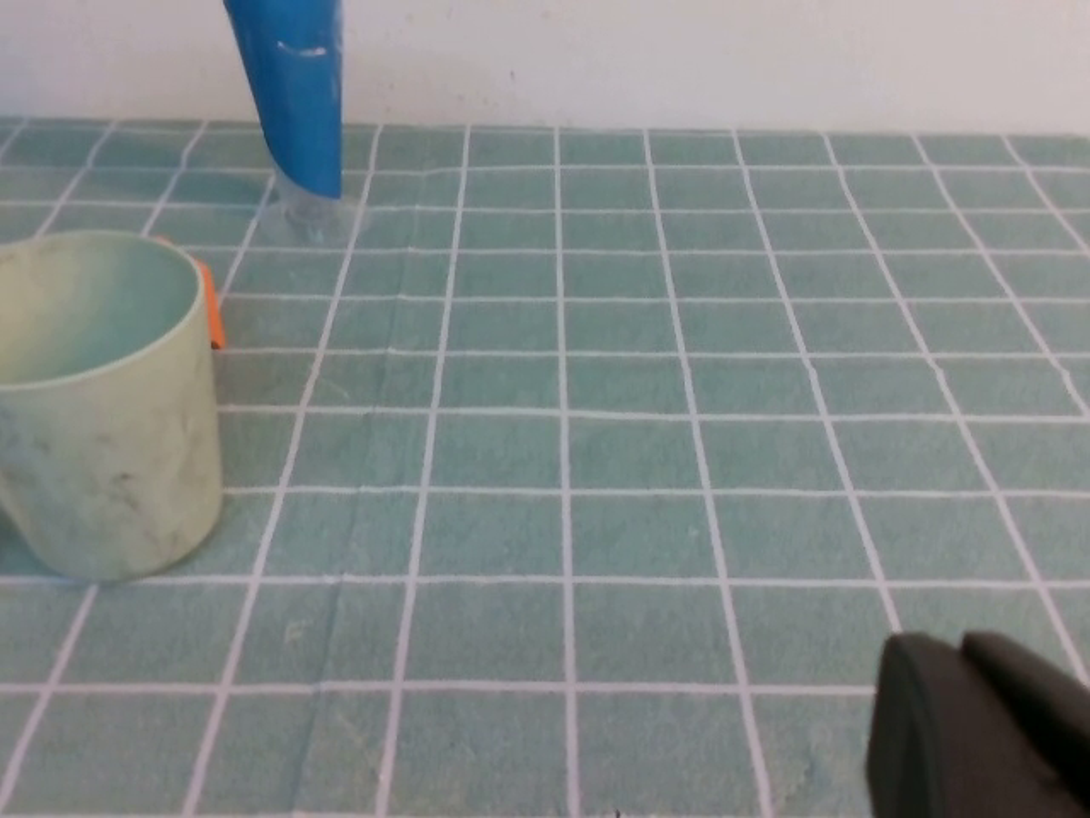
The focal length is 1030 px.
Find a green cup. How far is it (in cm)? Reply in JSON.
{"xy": [96, 401], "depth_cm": 26.3}
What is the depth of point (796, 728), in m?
0.28
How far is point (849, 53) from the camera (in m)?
0.55
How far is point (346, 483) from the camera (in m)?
0.35
